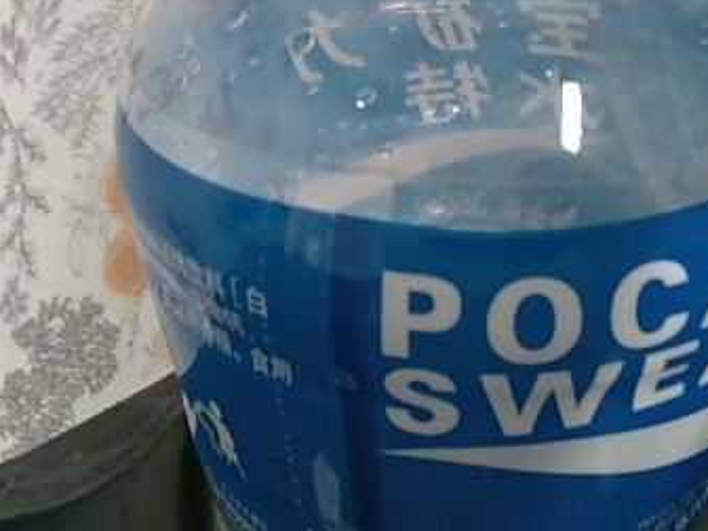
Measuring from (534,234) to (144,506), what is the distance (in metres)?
0.053

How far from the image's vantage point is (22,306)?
41.1cm

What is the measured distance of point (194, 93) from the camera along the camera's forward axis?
0.062 meters

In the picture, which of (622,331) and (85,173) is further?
(85,173)

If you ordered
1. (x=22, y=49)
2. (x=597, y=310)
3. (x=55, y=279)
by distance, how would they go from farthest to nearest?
(x=22, y=49) > (x=55, y=279) > (x=597, y=310)

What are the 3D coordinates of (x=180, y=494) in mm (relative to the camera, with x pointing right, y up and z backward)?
(-19, -25, -93)

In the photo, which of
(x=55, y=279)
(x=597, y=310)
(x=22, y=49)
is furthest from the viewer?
(x=22, y=49)

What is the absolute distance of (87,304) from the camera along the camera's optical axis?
39.9 centimetres

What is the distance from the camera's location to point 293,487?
6.7 centimetres

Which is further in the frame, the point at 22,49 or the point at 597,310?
the point at 22,49

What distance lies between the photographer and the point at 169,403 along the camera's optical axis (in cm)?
10.2

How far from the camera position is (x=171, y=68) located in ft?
0.214

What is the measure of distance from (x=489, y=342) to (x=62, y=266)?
0.385 meters

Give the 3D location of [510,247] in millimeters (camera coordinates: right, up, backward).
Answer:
(9, 1, -49)

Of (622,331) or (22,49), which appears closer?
(622,331)

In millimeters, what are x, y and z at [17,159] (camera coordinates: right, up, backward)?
(-167, 53, -424)

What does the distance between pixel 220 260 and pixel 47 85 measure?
40.4 centimetres

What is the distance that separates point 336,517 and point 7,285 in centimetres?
38.7

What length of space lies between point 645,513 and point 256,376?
0.104ft

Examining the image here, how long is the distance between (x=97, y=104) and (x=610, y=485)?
1.294 feet

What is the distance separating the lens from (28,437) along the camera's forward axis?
399 millimetres

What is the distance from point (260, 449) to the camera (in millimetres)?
67

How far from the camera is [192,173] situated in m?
0.060
